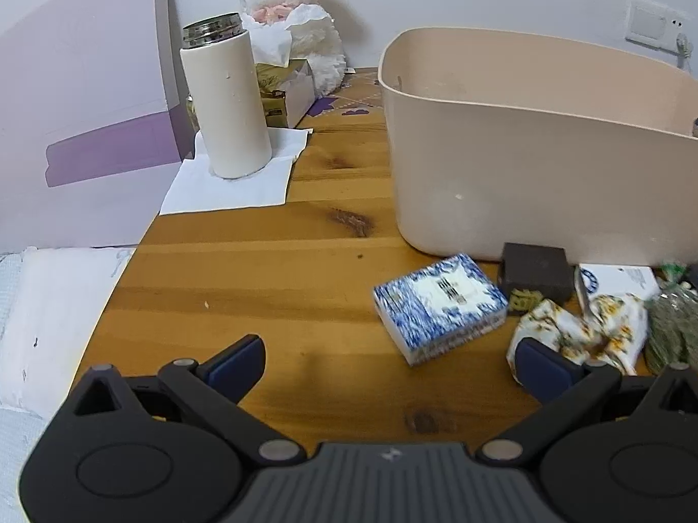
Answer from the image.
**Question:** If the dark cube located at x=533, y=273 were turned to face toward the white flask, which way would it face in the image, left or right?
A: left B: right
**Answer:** A

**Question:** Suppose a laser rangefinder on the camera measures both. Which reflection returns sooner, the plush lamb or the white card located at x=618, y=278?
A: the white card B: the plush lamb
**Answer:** A

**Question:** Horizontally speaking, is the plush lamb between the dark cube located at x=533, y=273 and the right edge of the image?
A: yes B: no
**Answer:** B

